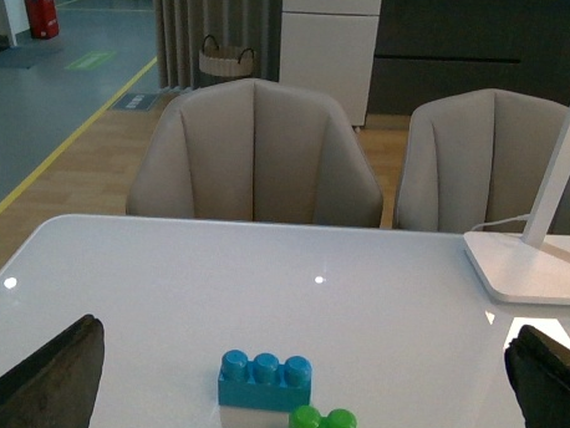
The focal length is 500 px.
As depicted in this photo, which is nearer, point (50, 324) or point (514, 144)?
point (50, 324)

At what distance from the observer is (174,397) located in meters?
0.524

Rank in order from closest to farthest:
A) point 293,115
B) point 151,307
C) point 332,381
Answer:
point 332,381
point 151,307
point 293,115

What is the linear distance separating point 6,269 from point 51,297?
113 millimetres

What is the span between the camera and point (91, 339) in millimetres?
90

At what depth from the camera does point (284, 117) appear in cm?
95.5

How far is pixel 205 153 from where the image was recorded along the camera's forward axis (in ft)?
3.132

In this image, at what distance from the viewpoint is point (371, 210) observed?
935 millimetres

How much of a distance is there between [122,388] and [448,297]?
0.455 metres

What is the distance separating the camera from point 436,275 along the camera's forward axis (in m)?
0.758

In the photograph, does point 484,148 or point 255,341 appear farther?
point 484,148

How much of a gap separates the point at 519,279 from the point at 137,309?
54.2cm

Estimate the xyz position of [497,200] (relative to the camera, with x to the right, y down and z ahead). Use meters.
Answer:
(0.421, -0.025, 1.009)

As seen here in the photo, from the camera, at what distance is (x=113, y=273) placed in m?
0.727

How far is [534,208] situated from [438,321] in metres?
0.260

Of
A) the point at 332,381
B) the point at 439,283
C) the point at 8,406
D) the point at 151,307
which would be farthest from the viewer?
the point at 439,283

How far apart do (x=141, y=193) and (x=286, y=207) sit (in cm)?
28.2

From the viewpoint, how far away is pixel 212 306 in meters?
0.667

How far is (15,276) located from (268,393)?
443 millimetres

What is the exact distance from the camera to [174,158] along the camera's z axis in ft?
3.075

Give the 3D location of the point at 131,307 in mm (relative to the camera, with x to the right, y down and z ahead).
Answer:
(-207, 127, 656)

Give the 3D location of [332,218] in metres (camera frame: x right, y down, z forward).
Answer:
(0.091, 0.009, 0.961)

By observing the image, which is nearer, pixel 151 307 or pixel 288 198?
pixel 151 307
